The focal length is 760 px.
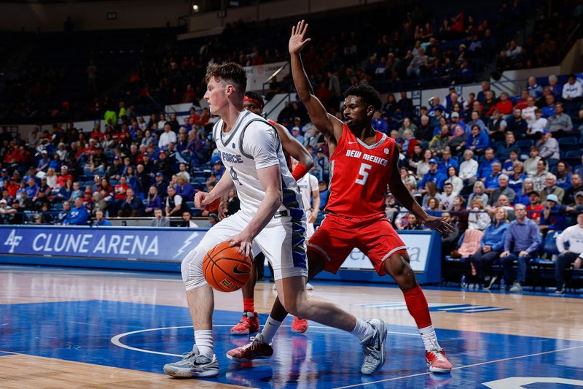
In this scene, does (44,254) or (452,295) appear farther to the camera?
(44,254)

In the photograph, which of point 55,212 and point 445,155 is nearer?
point 445,155

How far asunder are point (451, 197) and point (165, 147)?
35.7 ft

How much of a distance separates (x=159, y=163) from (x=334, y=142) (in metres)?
16.9

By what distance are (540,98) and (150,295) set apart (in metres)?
11.3

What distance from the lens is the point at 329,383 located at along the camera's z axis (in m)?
5.12

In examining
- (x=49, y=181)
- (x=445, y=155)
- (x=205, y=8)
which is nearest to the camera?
(x=445, y=155)

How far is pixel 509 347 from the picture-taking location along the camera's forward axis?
690 cm

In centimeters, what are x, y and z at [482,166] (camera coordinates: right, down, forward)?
(429, -64, 1703)

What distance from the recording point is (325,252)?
19.6ft

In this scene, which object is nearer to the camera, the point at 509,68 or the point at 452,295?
the point at 452,295

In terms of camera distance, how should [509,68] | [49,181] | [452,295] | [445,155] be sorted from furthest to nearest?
[49,181], [509,68], [445,155], [452,295]

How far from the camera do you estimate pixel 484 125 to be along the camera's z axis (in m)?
18.2

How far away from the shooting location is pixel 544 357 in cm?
632

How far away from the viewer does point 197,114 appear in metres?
26.3

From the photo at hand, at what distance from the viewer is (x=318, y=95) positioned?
22.7 m

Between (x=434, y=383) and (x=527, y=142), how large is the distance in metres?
13.4

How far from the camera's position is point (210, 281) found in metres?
5.08

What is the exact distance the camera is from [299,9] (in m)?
31.0

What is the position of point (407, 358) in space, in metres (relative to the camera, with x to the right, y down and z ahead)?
(0.96, 1.36, 6.31)

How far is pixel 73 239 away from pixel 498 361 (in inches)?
612

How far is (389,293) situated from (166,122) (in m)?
14.0

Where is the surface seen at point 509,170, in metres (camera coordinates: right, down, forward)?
(4.72, -0.52, 16.44)
